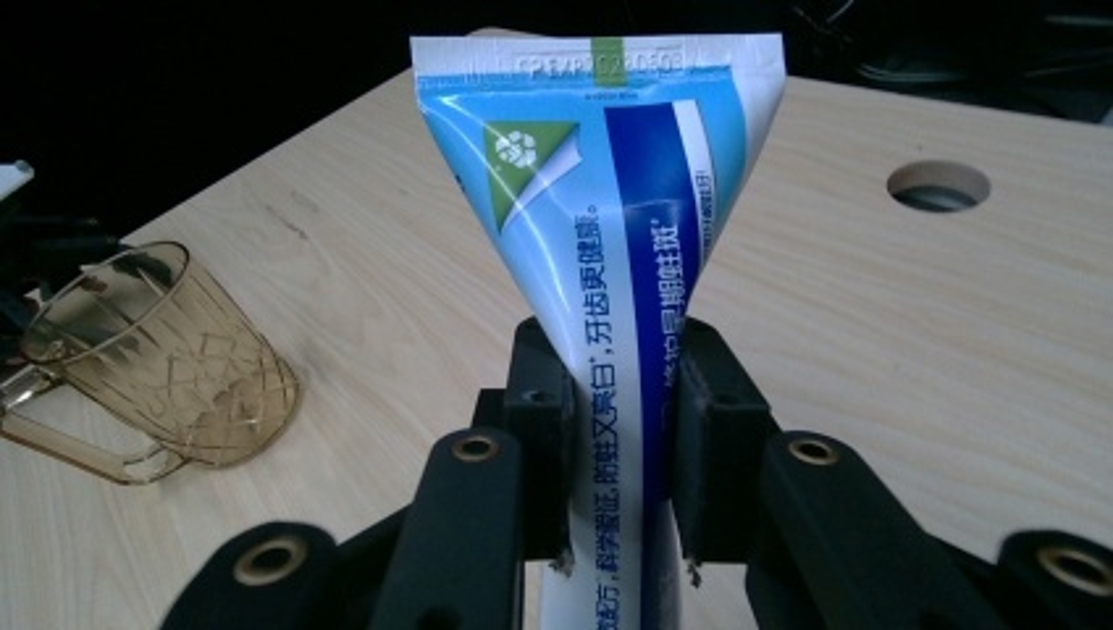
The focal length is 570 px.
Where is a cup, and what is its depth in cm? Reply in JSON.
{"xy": [140, 337], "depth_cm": 24.3}
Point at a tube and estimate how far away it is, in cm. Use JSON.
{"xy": [599, 132], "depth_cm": 8.4}
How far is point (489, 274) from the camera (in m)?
0.364
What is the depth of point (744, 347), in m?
0.276
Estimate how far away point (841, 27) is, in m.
1.381
